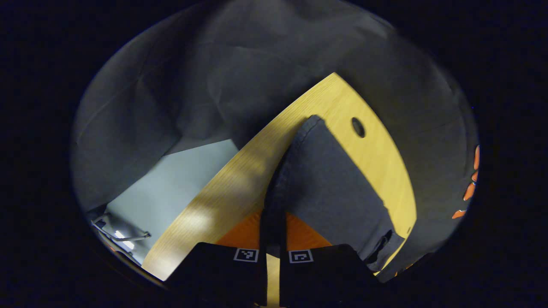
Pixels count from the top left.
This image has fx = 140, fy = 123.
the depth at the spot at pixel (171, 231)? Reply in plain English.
Seen from the camera, the spot at pixel (171, 231) lies at a depth of 10.0 cm.
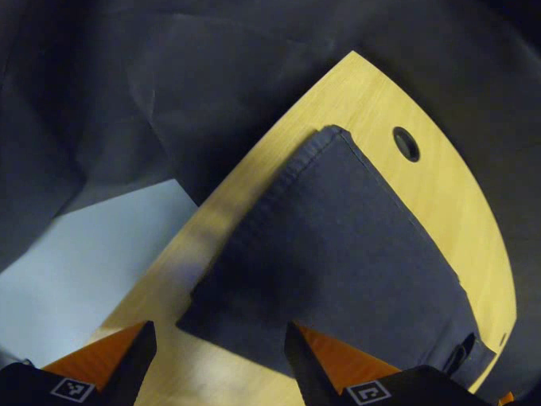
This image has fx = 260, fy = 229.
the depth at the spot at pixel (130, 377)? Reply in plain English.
Seen from the camera, the spot at pixel (130, 377) lies at a depth of 7.5 cm.
